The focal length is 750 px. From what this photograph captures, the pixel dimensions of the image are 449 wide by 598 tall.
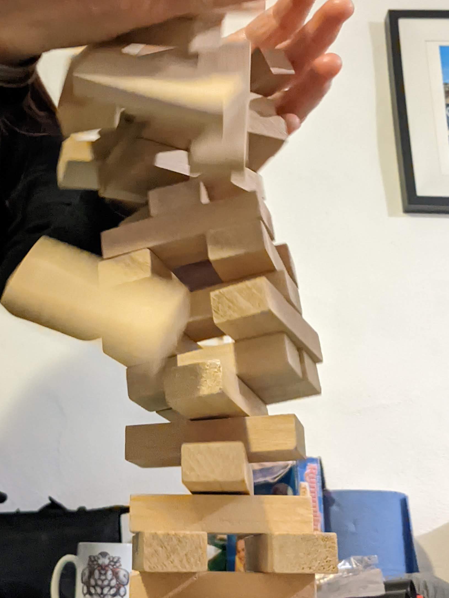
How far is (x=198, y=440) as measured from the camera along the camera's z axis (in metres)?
0.48

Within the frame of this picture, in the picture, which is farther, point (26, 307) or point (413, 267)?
point (413, 267)

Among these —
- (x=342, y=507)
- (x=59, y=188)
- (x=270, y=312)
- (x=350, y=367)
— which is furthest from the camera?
(x=350, y=367)

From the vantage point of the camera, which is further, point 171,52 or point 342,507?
point 342,507

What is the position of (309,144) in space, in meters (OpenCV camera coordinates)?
(0.20, -0.36, 1.74)

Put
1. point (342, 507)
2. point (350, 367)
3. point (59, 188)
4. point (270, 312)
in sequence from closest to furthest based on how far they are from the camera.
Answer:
point (270, 312) < point (59, 188) < point (342, 507) < point (350, 367)

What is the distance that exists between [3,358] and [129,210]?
3.25 feet

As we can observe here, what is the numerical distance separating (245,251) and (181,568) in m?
0.19

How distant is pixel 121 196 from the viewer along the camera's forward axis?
0.53 metres

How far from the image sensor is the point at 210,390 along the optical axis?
446 mm

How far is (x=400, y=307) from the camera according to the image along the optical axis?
1.64 metres

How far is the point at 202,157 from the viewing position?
0.45m

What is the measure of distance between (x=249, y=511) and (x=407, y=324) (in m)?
1.24

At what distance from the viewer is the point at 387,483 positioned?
5.04ft

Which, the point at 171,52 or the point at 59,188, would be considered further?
the point at 59,188

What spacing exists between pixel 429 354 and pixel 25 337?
865 millimetres

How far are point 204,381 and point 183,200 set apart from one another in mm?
122

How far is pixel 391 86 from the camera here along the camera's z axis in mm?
1773

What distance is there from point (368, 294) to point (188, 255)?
1190 millimetres

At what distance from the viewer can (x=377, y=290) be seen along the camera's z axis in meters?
1.65

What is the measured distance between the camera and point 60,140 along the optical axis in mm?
1072

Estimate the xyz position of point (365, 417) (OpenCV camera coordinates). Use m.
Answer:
(0.29, 0.24, 1.57)

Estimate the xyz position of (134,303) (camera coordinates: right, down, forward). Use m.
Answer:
(-0.06, 0.00, 0.47)
